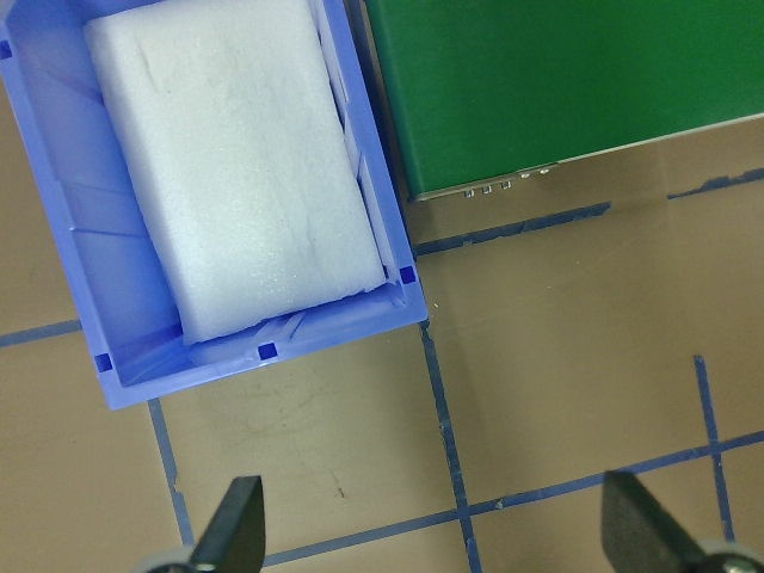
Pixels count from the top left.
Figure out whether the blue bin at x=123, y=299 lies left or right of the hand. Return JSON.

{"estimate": "left"}

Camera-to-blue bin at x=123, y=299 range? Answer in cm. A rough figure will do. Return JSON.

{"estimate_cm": 36}

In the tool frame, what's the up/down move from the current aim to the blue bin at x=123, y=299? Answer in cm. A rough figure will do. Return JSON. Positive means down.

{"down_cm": -3}

